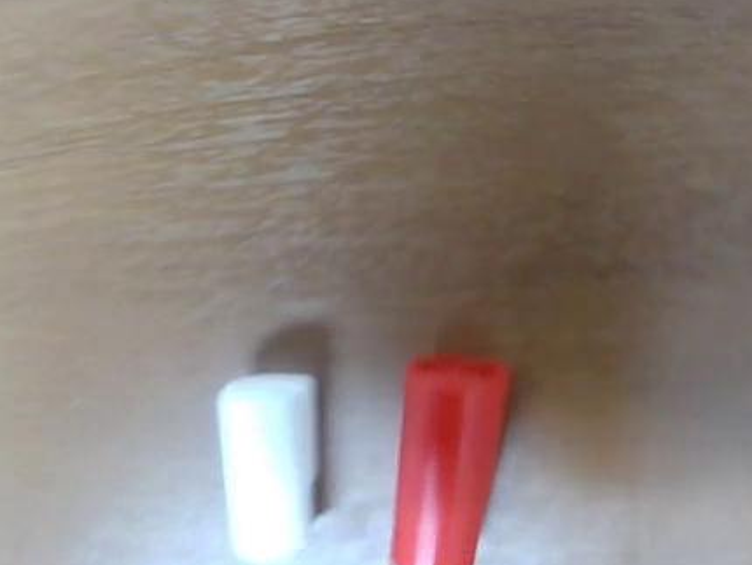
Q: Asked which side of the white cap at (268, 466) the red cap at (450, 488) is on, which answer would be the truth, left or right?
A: Right.
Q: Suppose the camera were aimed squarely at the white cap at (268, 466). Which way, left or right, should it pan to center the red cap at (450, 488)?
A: Right.
